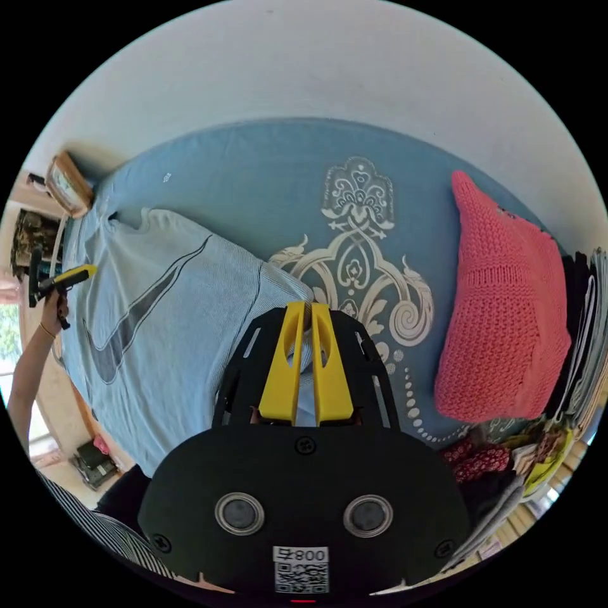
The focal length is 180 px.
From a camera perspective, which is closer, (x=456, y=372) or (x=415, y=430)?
(x=456, y=372)

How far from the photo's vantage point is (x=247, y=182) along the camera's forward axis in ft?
0.844

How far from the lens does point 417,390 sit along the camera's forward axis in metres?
0.241

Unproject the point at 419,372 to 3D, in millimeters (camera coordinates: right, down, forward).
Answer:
(181, 102, 240)

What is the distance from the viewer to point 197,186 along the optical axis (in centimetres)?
26.7

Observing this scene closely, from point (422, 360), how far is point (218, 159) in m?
0.535

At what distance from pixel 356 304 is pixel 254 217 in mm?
211

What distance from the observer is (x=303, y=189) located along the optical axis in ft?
0.820

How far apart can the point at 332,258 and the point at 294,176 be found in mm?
161

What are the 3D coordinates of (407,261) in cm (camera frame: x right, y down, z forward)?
(15.4, -7.1, 23.9)

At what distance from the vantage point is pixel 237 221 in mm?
262

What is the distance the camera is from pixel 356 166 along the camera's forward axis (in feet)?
0.790

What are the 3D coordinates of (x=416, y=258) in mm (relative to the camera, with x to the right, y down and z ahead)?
(170, -78, 237)

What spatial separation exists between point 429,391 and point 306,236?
12.70 inches

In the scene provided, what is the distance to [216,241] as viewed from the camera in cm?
22.9

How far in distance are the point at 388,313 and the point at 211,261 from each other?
26.8 cm

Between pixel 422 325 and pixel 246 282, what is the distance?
0.868 feet

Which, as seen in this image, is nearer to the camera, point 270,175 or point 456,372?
point 456,372

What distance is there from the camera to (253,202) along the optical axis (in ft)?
0.846

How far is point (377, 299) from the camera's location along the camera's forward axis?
24.6 centimetres
